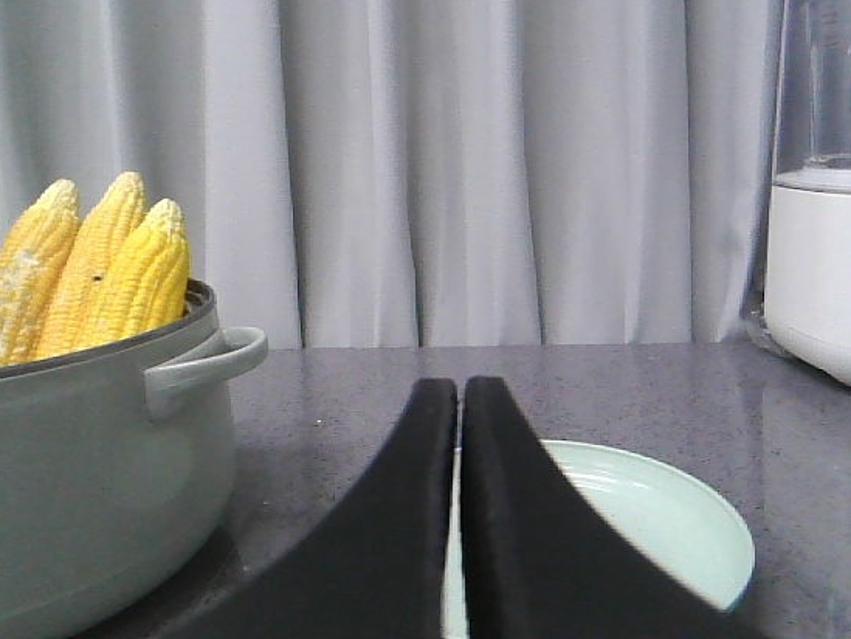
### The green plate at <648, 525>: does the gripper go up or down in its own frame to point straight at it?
down

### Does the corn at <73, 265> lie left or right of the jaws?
left

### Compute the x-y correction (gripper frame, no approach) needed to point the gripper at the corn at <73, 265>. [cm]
22.3 centimeters to the left / 10.5 centimeters down

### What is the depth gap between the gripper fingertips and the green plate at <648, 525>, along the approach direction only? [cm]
22.6 centimeters

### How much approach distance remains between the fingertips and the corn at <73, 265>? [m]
0.321 meters

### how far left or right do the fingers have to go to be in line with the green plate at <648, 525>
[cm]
10.1 centimeters to the right

